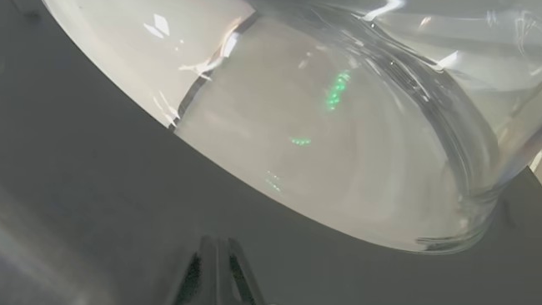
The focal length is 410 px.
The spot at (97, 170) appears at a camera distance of 12.3 cm.
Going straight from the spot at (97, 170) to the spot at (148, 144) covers 2.3 cm.
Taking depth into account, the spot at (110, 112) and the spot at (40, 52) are 3.4 cm apart.
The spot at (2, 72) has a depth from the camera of 12.8 cm.
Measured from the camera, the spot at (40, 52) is 14.3 cm away.
